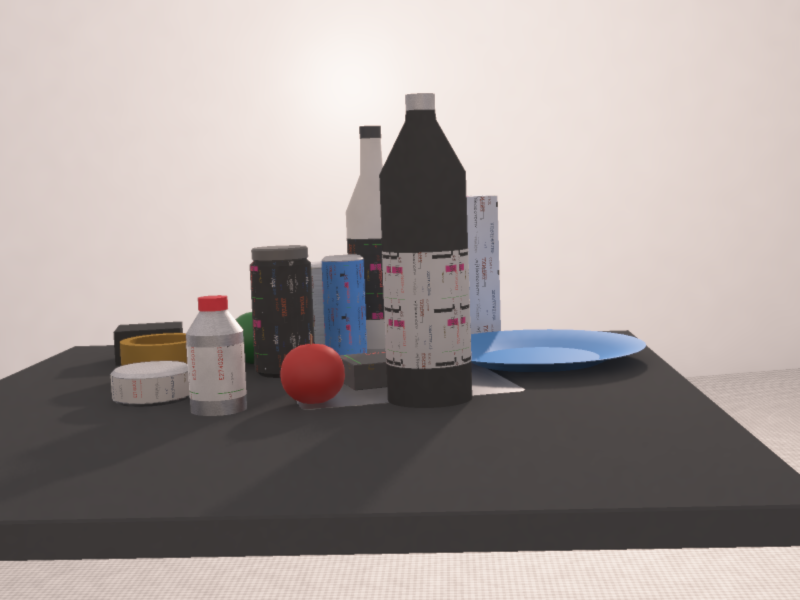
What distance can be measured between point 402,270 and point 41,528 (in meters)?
0.435

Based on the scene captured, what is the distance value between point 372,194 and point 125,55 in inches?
139.42

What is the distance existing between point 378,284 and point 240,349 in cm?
38.0

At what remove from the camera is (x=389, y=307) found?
1.040 meters

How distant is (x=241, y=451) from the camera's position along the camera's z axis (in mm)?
889

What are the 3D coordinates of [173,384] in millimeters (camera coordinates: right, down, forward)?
(-240, 89, 1093)

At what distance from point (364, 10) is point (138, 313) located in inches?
68.61

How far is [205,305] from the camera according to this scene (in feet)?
3.391

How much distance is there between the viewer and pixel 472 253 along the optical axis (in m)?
1.379

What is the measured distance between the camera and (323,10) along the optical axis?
15.597 feet

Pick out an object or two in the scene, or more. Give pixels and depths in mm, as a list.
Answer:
- jar (280, 304): 1203 mm
- bottle (216, 360): 1026 mm

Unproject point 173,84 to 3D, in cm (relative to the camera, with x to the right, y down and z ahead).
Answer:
(-101.8, -96.9, 464.7)

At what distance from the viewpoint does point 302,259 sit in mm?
1218

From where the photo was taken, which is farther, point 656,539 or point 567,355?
point 567,355

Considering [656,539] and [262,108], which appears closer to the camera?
[656,539]

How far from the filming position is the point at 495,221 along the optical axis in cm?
138.6

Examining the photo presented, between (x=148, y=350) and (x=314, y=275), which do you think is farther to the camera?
(x=314, y=275)

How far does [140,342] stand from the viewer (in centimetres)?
126.0
